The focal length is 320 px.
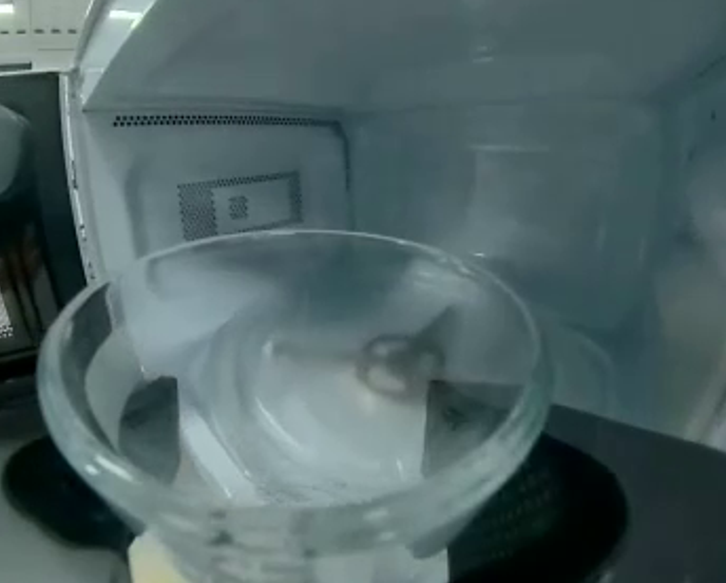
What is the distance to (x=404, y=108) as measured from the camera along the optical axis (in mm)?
267

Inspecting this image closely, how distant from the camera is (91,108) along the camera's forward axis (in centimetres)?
11.9

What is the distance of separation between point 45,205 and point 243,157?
0.520 feet

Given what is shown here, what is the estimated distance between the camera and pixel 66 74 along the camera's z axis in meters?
0.109

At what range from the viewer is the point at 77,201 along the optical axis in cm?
14.1

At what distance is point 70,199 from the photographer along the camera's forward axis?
0.459 ft

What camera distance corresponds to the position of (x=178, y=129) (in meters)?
0.174

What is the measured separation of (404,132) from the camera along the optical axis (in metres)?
0.280

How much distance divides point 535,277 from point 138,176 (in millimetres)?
323

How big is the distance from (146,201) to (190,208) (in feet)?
0.148

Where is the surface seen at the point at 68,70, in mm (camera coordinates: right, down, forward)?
(-169, -124, 109)

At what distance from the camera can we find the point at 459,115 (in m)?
0.248

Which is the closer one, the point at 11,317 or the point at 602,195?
the point at 11,317

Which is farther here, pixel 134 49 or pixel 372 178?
pixel 372 178

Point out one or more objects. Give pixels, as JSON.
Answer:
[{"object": "clear glass cup", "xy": [296, 374]}]

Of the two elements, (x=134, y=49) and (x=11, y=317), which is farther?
(x=11, y=317)

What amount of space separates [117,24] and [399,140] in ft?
0.863

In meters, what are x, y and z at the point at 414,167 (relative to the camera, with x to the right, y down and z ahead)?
(0.052, -0.117, 0.294)
